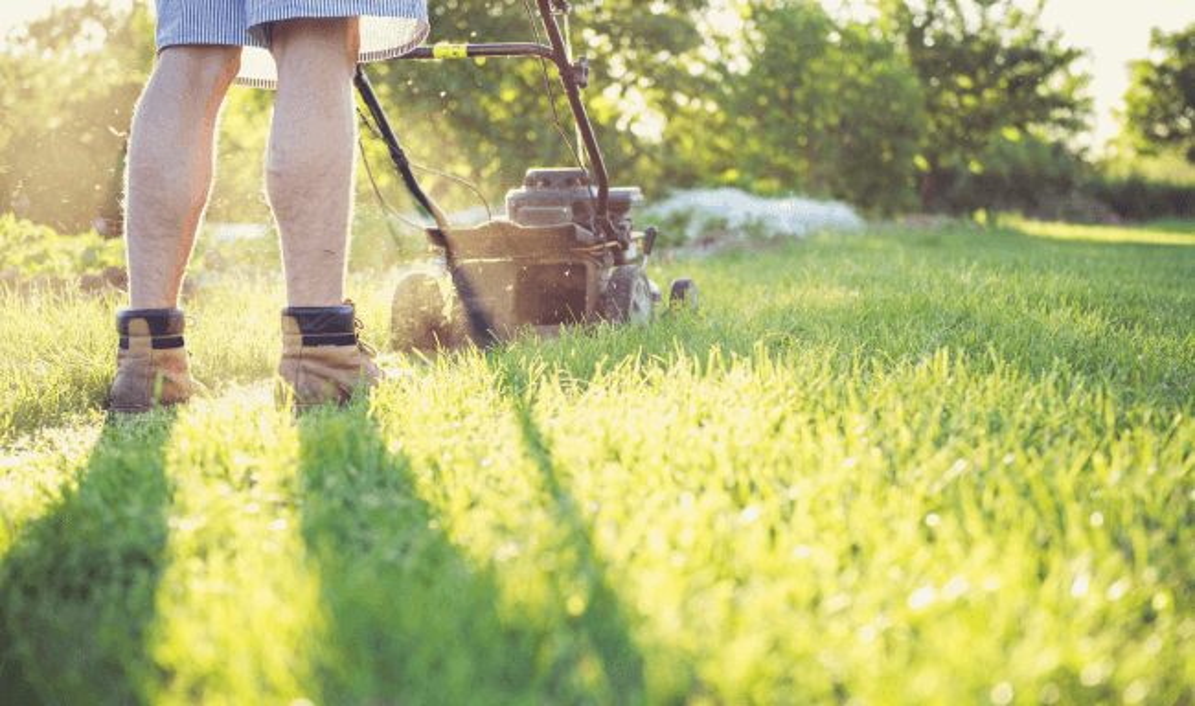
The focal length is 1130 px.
Along the camera's viewing axis, the mower wheel at (x=418, y=313) is 2.33 m out.
The mower wheel at (x=418, y=313) lies at a distance from the leather work boot at (x=324, y=357) of about 0.57 m.
The leather work boot at (x=324, y=357) appears at a camera distance of 1.77 m.
